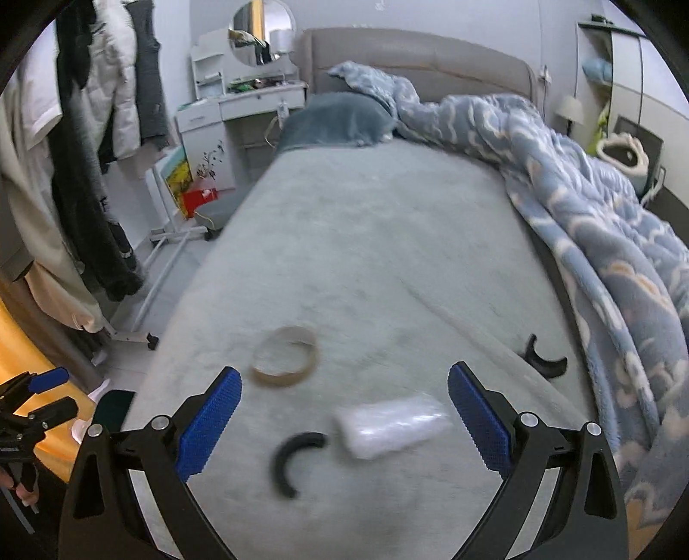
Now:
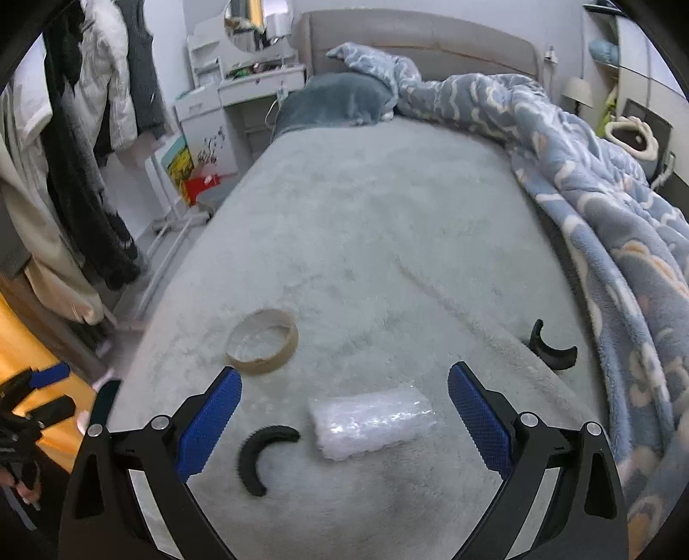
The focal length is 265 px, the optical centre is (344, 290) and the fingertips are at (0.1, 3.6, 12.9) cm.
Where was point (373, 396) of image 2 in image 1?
[392, 403]
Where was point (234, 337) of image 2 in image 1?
[259, 353]
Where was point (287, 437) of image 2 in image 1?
[315, 443]
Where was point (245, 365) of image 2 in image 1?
[271, 378]
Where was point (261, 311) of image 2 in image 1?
[285, 328]
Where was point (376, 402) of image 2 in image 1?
[396, 407]
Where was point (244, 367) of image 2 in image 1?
[269, 380]
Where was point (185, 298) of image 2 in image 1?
[202, 313]
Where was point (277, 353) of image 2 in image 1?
[300, 368]
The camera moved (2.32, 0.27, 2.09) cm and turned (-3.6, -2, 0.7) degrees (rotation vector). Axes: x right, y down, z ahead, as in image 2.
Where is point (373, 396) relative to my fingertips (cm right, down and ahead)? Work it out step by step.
Match in image 1: (392, 403)
Lens distortion: too large to triangulate
Depth ≈ 14.2 cm
Right of the camera ≈ 1.7 cm
Down from the camera ≈ 6.1 cm
Offset = (right, down, depth) - fingertips = (1.7, 6.1, 14.2) - (0.1, 3.6, 12.9) = (1.6, 2.5, 1.3) cm
Would the fingertips close on that exact spot? no
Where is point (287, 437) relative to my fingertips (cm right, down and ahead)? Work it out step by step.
Match in image 1: (315, 443)
Lens distortion: too large to triangulate
Depth ≈ 14.2 cm
Right of the camera ≈ -3.5 cm
Down from the camera ≈ 9.1 cm
Offset = (right, down, depth) - fingertips = (-3.5, 9.1, 14.2) - (0.1, 3.6, 12.9) = (-3.6, 5.5, 1.3) cm
Would the fingertips close on that exact spot? no
